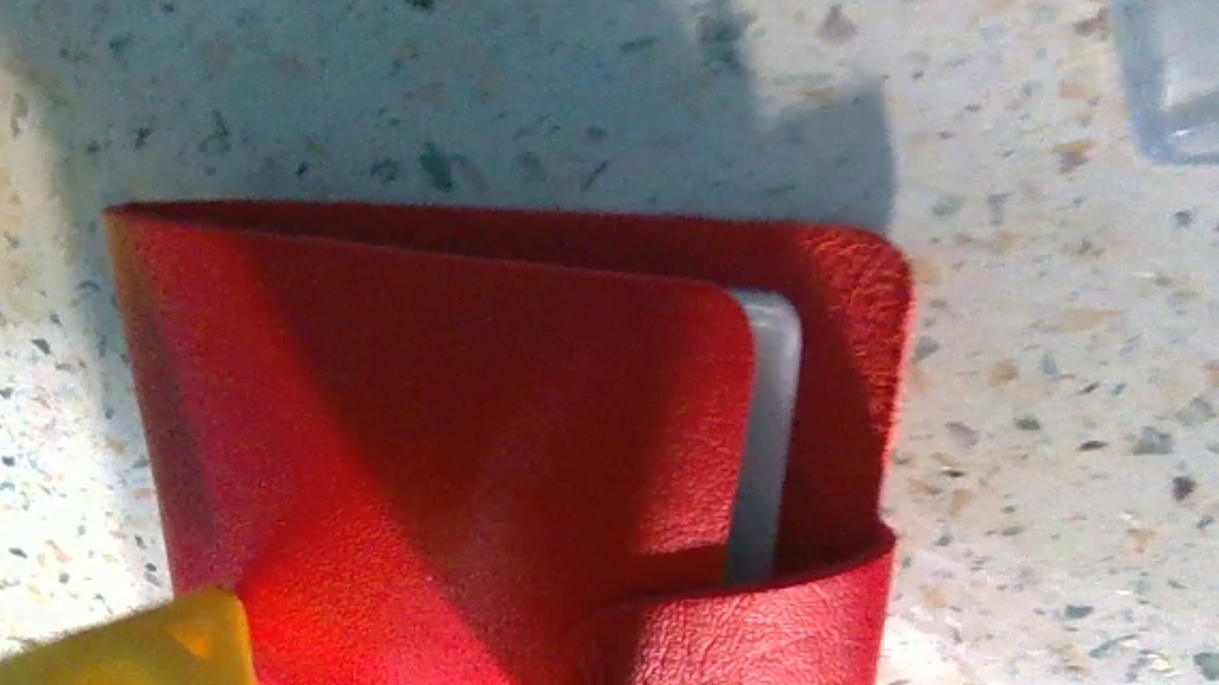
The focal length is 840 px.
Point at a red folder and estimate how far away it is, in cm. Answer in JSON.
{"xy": [444, 433], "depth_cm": 8.7}
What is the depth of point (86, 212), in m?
0.103
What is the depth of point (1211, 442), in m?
0.080
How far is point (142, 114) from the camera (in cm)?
9.6
